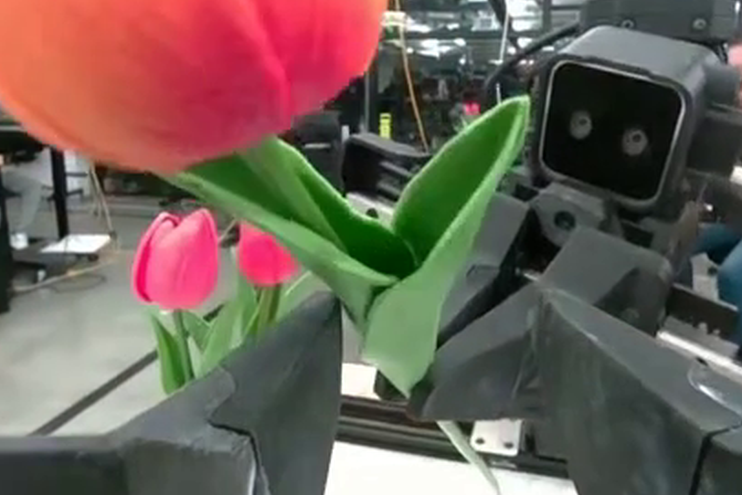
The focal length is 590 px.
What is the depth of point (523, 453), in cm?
61.3
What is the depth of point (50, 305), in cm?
337.6
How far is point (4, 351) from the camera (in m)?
2.805
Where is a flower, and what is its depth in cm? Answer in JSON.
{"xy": [178, 254], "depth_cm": 24.2}
